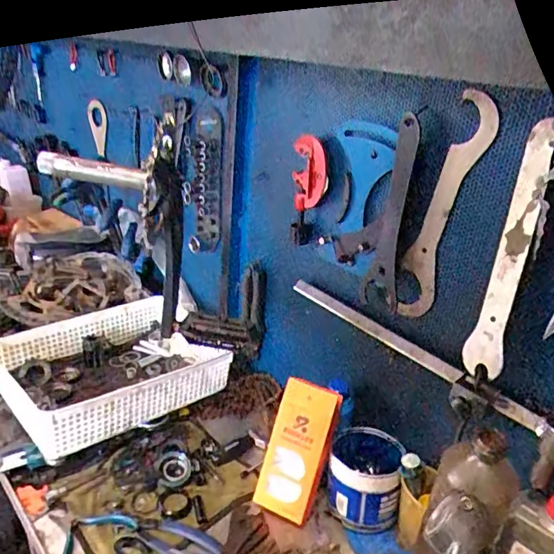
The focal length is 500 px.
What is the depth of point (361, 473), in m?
0.65
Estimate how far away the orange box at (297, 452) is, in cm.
69.2
